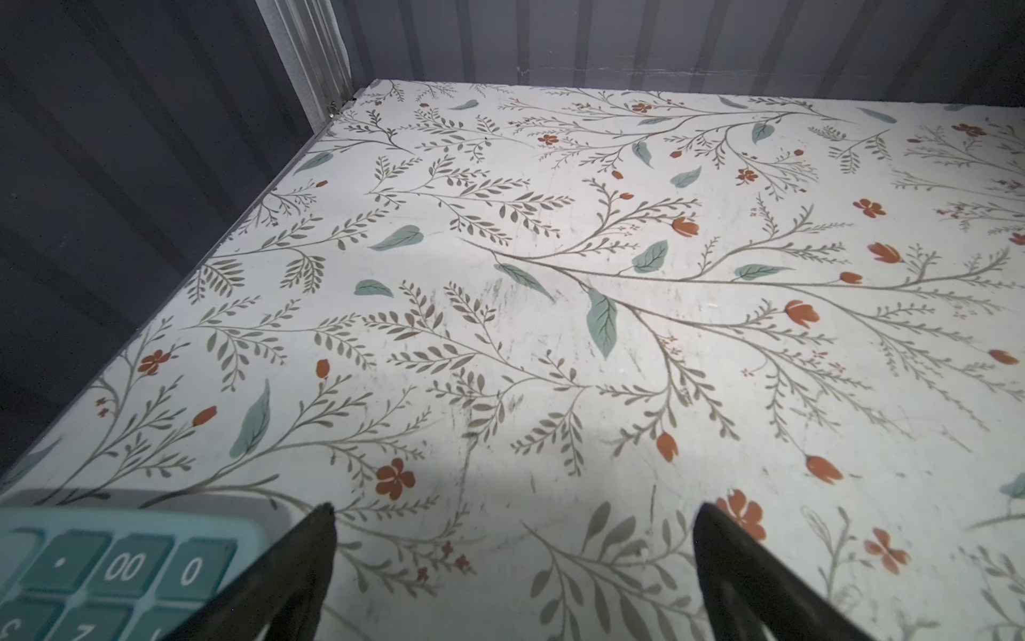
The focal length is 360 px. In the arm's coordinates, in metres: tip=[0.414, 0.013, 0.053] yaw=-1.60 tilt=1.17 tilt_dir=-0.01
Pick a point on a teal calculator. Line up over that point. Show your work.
Teal calculator: pixel (104, 575)
Spot straight below the gripper: (515, 556)
Offset right in the picture ≈ -0.126 m
Offset up in the picture ≈ -0.005 m
Picture right, in the arm's axes = (cos(yaw), sin(yaw)) = (cos(-1.60), sin(-1.60)) = (-0.029, -1.000)
Picture up, in the arm's axes = (-sin(yaw), cos(yaw)) = (1.000, -0.029)
Move = offset right · picture right + offset up · picture up = -0.126 · (-0.029, -1.000) + (-0.005) · (1.000, -0.029) = (-0.001, 0.126) m
New position = tip + move = (0.414, 0.013) + (-0.001, 0.126) = (0.413, 0.139) m
Length of the move = √((-0.001)² + 0.126²) = 0.126 m
Lined up before moving (within 0.02 m)? 0.126 ≥ 0.02, so no
